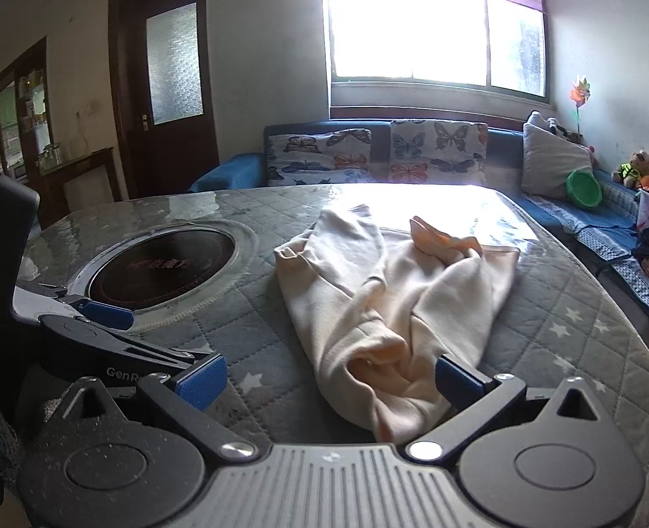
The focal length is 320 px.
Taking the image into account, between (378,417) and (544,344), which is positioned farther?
(544,344)

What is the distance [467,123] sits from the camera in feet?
5.53

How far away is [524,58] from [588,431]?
3.37m

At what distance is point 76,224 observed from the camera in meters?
0.67

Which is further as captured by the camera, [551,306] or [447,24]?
[447,24]

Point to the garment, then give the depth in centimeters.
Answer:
(374,291), 23.4 centimeters

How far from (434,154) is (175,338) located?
182.6 cm

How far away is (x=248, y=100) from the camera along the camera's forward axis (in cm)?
190.7

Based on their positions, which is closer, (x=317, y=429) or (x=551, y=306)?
(x=317, y=429)

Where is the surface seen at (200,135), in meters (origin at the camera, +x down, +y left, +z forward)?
(-0.988, 0.949, 2.182)

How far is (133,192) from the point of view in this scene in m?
2.28

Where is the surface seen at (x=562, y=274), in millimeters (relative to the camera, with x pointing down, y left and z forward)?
(8, -279, 301)

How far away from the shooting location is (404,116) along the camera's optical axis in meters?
2.19

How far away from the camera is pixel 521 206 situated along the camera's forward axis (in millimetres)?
1511

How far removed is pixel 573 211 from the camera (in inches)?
55.36

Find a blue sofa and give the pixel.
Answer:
(612, 234)

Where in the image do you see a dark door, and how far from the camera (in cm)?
(162, 92), 214.2 cm

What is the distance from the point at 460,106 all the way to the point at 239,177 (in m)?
1.99

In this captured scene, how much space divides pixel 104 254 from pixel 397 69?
2698 mm

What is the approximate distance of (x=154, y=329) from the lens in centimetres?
27.6
